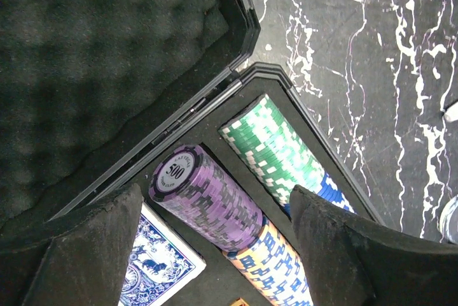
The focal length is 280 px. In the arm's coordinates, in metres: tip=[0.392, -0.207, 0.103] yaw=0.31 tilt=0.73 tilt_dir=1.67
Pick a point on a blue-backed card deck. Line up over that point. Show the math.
Blue-backed card deck: pixel (166, 264)
Spot straight below the gripper: (214, 188)
Gap right in the image ≈ -0.028 m
Gap up in the image ≈ -0.057 m
Image right, in the arm's axes = (cos(yaw), sin(yaw)) = (cos(0.31), sin(0.31)) = (0.952, 0.305)
Image up, in the arm's axes = (-sin(yaw), cos(yaw)) = (-0.305, 0.952)
Move = gap right · image right + gap up · image up = -0.028 · (0.952, 0.305) + (-0.057) · (-0.305, 0.952) = (-0.009, -0.063) m
New position = tip + move = (0.392, -0.207) + (-0.009, -0.063) = (0.383, -0.270) m
Distance to move = √((-0.009)² + (-0.063)²) = 0.064 m
Lined up already (within 0.02 m)? 0.064 ≥ 0.02, so no
